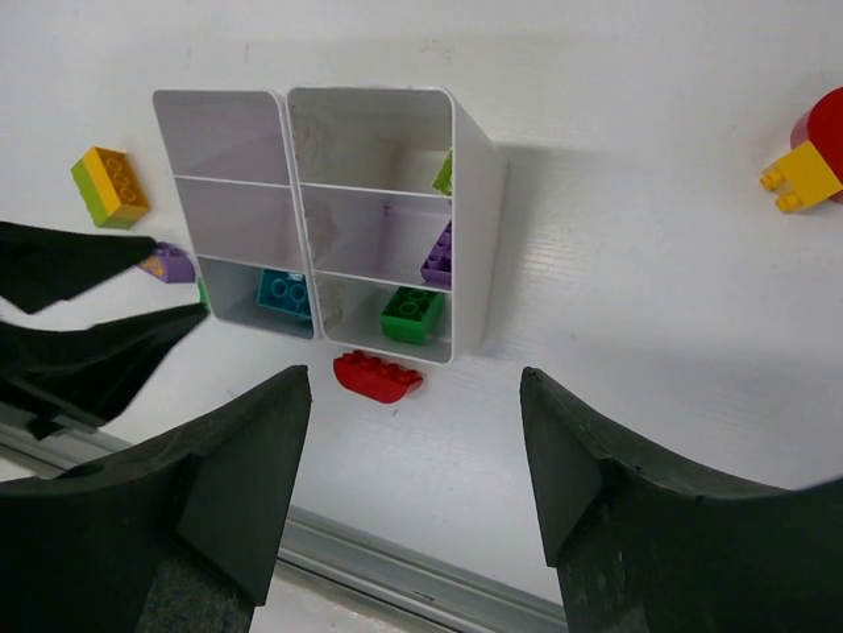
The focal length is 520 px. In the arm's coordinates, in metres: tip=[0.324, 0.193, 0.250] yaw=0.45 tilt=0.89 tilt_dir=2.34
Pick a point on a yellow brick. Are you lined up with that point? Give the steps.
Yellow brick: pixel (798, 178)
Going straight down, the gripper lands at: (549, 328)
Error right in the picture: about 0.140 m
Error up in the picture: about 0.087 m
Picture right, in the arm's axes = (cos(yaw), sin(yaw)) = (cos(0.45), sin(0.45)) = (0.900, 0.435)
Picture up, in the arm's axes = (-sin(yaw), cos(yaw)) = (-0.435, 0.900)
Move = error right * picture right + error up * picture up = 0.140 * (0.900, 0.435) + 0.087 * (-0.435, 0.900) = (0.088, 0.139) m
Goal = tip + move = (0.324, 0.193) + (0.088, 0.139) = (0.412, 0.332) m
Distance to move = sqrt(0.088^2 + 0.139^2) = 0.165 m
Lined up (within 0.02 m)? 0.165 >= 0.02, so no
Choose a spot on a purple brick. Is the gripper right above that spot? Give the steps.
Purple brick: pixel (170, 264)
Going straight down, the gripper lands at: (549, 328)
Error right in the picture: about -0.324 m
Error up in the picture: about 0.050 m
Picture right, in the arm's axes = (cos(yaw), sin(yaw)) = (cos(0.45), sin(0.45)) = (0.900, 0.435)
Picture up, in the arm's axes = (-sin(yaw), cos(yaw)) = (-0.435, 0.900)
Move = error right * picture right + error up * picture up = -0.324 * (0.900, 0.435) + 0.050 * (-0.435, 0.900) = (-0.313, -0.096) m
Goal = tip + move = (0.324, 0.193) + (-0.313, -0.096) = (0.011, 0.097) m
Distance to move = sqrt((-0.313)^2 + (-0.096)^2) = 0.327 m
Lined up (within 0.02 m)? 0.327 >= 0.02, so no
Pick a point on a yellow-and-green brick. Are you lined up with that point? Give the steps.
Yellow-and-green brick: pixel (111, 186)
Going straight down, the gripper lands at: (549, 328)
Error right in the picture: about -0.382 m
Error up in the picture: about 0.121 m
Picture right, in the arm's axes = (cos(yaw), sin(yaw)) = (cos(0.45), sin(0.45)) = (0.900, 0.435)
Picture up, in the arm's axes = (-sin(yaw), cos(yaw)) = (-0.435, 0.900)
Move = error right * picture right + error up * picture up = -0.382 * (0.900, 0.435) + 0.121 * (-0.435, 0.900) = (-0.396, -0.057) m
Goal = tip + move = (0.324, 0.193) + (-0.396, -0.057) = (-0.072, 0.136) m
Distance to move = sqrt((-0.396)^2 + (-0.057)^2) = 0.400 m
Lined up (within 0.02 m)? 0.400 >= 0.02, so no
